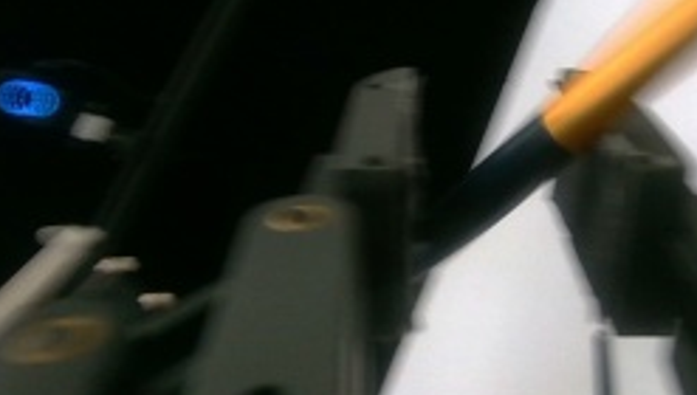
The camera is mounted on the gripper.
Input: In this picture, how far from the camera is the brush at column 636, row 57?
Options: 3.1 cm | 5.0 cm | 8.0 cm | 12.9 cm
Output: 8.0 cm
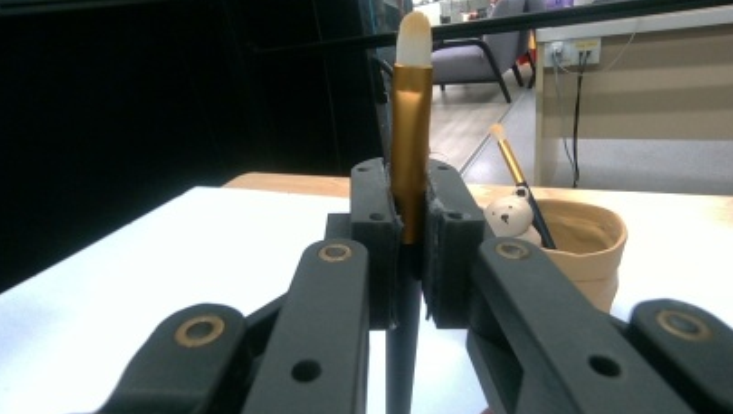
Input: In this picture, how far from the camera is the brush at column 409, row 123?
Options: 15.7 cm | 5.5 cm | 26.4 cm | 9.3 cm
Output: 9.3 cm
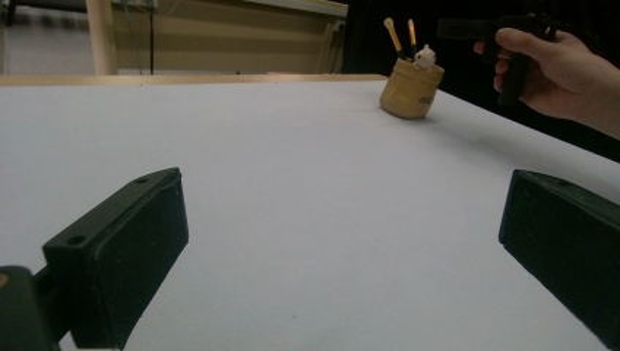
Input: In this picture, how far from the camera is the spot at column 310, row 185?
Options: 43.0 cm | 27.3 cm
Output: 27.3 cm
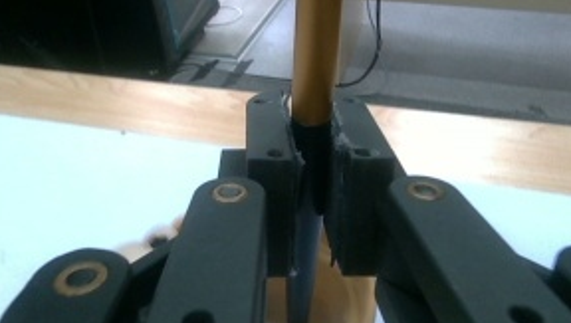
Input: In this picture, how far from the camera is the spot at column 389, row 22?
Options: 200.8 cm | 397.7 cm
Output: 200.8 cm
